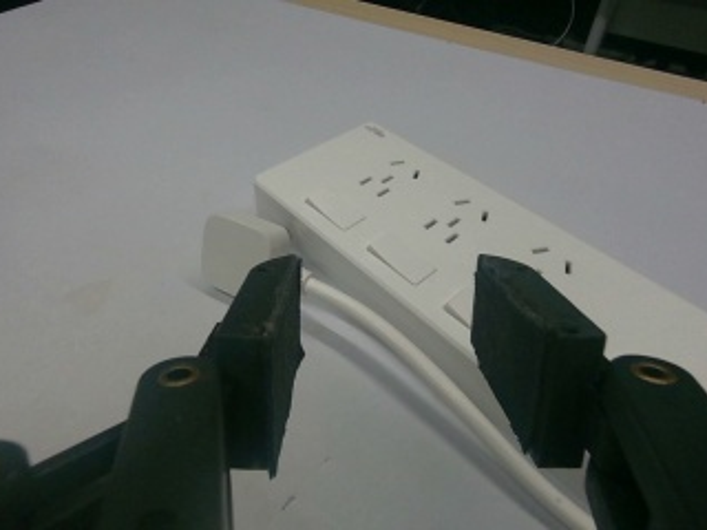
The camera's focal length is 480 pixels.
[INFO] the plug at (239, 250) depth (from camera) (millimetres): 208
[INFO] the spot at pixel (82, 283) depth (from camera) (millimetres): 228
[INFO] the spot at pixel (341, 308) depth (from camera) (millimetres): 196
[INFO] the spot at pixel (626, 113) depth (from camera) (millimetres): 349
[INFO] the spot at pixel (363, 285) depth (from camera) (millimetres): 206
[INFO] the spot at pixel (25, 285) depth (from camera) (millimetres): 227
